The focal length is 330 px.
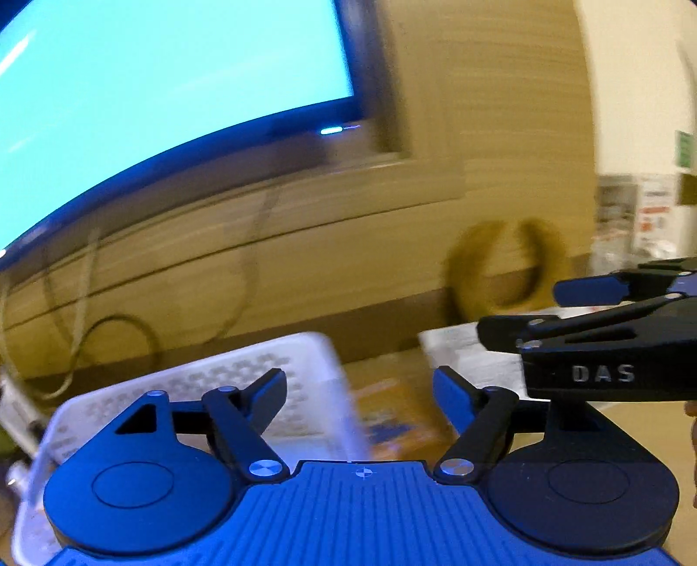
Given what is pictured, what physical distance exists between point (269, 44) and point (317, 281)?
282 millimetres

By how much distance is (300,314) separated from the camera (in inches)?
16.76

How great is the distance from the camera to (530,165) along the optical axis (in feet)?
1.20

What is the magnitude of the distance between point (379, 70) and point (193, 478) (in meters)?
0.39

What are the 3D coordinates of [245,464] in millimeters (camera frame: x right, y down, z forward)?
(-24, 37, 60)

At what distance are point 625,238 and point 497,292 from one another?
356 millimetres

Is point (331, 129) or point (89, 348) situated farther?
point (89, 348)

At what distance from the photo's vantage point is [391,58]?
293mm

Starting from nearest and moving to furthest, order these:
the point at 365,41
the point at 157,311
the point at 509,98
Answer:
the point at 365,41 < the point at 509,98 < the point at 157,311

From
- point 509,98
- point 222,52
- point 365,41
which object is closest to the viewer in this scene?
point 222,52

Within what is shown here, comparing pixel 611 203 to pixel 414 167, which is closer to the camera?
pixel 414 167

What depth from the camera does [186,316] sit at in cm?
40.3

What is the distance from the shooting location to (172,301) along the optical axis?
15.39 inches

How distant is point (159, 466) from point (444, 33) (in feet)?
1.42

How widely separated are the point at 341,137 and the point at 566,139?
1.031 feet

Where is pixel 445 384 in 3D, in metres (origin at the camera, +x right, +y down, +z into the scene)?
(0.035, 0.036, 0.124)

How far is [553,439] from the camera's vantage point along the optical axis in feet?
0.21

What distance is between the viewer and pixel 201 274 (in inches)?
15.00

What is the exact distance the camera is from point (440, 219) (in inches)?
15.35

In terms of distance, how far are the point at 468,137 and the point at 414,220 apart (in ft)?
0.41

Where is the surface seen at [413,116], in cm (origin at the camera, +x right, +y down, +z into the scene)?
(6.2, -20.1, 32.8)

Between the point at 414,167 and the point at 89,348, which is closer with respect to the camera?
the point at 414,167

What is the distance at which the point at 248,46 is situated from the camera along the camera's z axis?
0.758 ft
